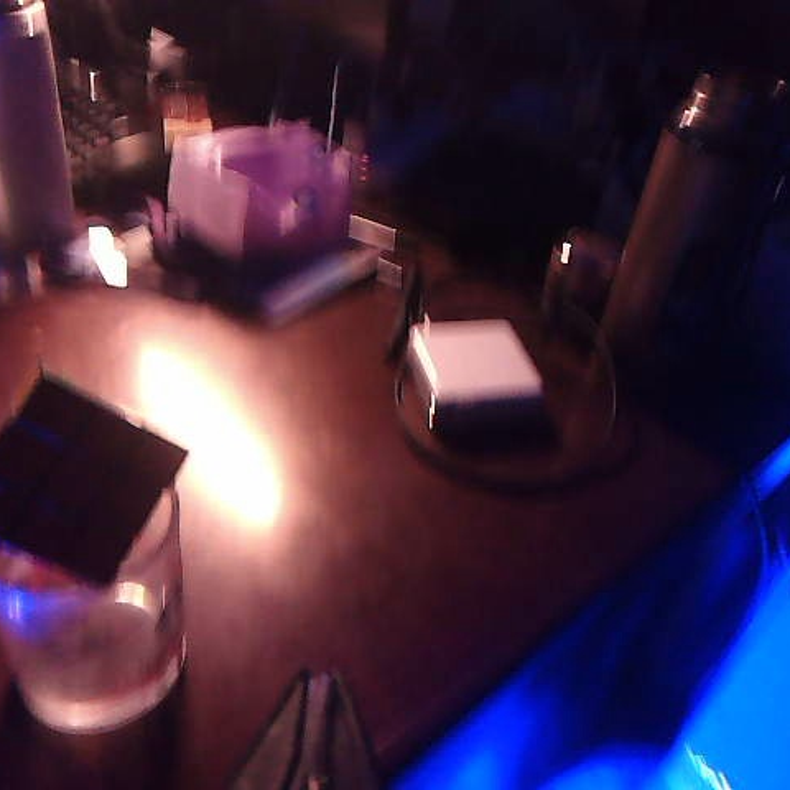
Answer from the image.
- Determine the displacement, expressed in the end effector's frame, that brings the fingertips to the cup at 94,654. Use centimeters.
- 10.9 cm to the left; 16.1 cm down; 13.4 cm forward.
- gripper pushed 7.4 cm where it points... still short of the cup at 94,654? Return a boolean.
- True
